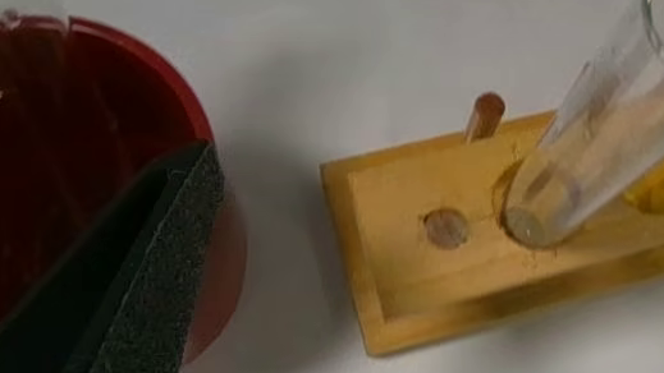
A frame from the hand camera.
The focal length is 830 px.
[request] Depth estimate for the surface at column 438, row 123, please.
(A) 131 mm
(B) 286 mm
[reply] B
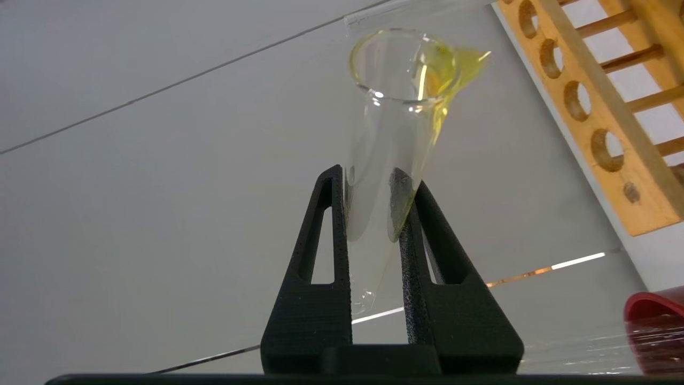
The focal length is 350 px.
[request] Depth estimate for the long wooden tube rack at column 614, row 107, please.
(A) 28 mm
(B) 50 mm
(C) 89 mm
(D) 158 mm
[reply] D
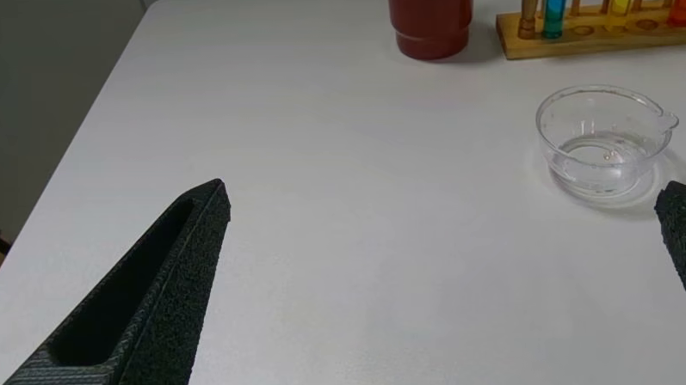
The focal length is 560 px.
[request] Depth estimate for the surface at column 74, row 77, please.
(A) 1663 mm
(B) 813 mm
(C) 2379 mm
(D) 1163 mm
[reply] B
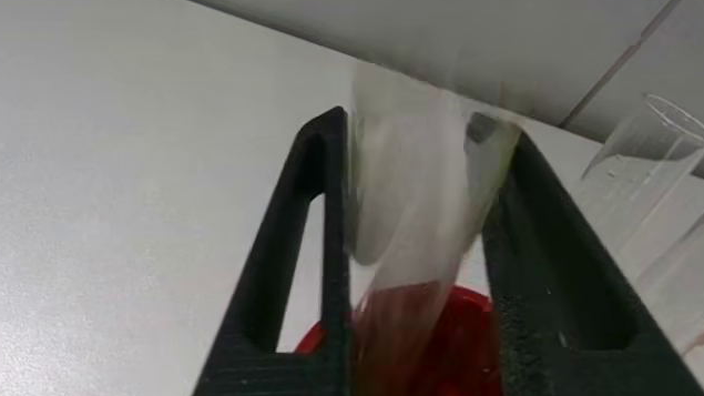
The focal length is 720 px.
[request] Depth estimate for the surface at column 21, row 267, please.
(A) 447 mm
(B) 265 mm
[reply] B
